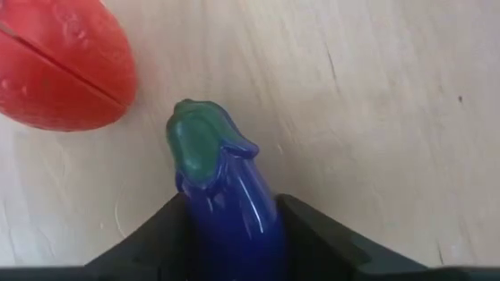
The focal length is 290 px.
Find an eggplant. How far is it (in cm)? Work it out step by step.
Position in the image: (231, 225)
Opposite edges: (192, 215), (275, 204)
Span in the image = √((275 − 192)² + (215 − 204)²) = 84 px
True span ≈ 2.3 cm
Depth = focal length × true span ÷ span in the image = 290 × 2.3 ÷ 84 = 7.9 cm
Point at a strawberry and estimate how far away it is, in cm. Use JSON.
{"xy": [44, 66], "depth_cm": 6.5}
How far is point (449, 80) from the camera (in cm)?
8.2
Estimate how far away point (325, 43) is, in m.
0.086
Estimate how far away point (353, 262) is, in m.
0.062
